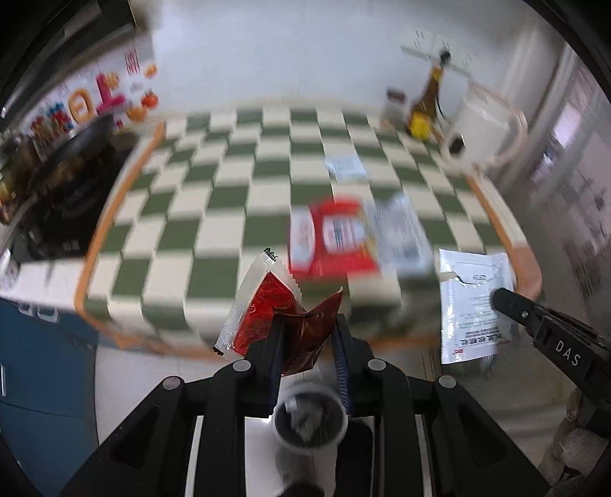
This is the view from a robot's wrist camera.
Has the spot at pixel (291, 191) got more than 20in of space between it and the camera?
no
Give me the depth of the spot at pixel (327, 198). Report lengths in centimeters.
40.0cm
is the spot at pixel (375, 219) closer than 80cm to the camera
yes
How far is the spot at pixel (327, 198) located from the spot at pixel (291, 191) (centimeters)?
6.5cm
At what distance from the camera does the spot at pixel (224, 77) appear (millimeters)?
451mm
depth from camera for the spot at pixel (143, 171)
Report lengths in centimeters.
42.6cm
